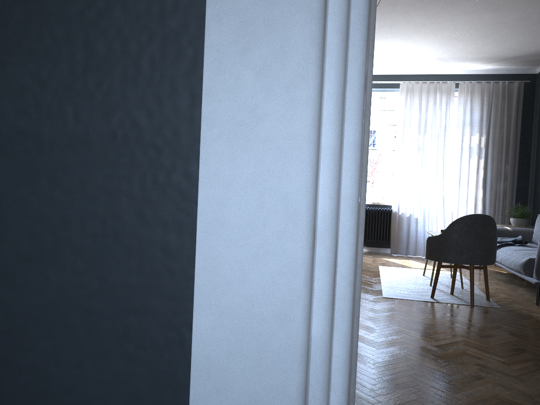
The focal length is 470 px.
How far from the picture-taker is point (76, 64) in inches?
14.3

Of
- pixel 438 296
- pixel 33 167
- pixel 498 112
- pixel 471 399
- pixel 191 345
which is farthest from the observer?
pixel 498 112

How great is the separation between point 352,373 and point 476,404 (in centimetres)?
117

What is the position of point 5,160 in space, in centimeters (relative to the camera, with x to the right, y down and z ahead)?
(-21, -4, 38)

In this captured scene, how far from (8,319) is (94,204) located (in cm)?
12

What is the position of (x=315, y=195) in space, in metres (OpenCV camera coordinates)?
(0.03, -0.01, 0.30)

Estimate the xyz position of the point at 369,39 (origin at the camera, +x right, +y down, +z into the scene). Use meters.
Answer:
(0.26, -0.45, 1.23)

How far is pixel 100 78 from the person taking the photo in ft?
1.18

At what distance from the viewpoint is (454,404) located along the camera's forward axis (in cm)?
209

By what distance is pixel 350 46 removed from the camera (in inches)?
12.4

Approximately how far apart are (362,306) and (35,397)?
3.70 meters

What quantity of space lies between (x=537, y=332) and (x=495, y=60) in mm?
4852

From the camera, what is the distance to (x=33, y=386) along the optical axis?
0.38m

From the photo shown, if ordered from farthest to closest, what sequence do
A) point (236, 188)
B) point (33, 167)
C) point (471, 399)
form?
1. point (471, 399)
2. point (33, 167)
3. point (236, 188)

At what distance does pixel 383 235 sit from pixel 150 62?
7.56 meters

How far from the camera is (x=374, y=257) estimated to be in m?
7.11

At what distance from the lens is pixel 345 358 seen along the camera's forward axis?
0.32m

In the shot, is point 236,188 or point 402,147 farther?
point 402,147

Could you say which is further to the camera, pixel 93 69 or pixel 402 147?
pixel 402 147

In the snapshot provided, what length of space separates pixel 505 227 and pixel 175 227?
6.69m

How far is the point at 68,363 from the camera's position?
1.21ft

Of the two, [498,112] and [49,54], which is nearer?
[49,54]

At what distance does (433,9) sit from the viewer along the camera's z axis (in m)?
5.12
